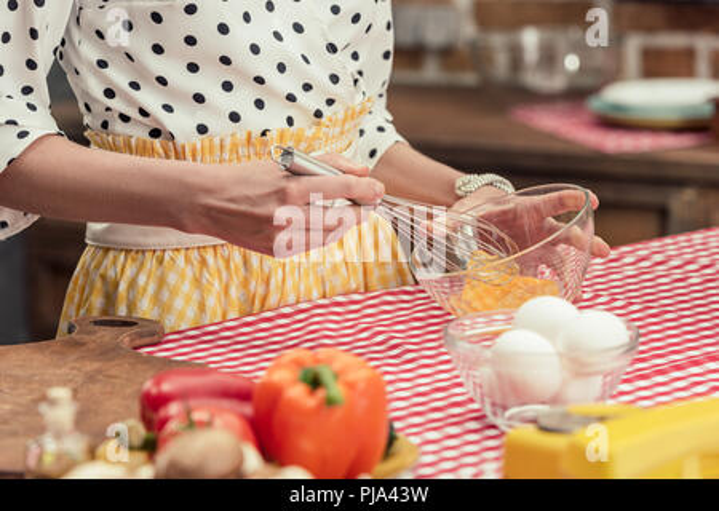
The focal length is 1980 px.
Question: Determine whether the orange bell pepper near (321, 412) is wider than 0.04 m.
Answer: Yep.

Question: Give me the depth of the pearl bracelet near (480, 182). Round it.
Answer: Approx. 2.0 m.

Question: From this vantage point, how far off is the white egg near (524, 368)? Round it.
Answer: Approx. 1.4 m.

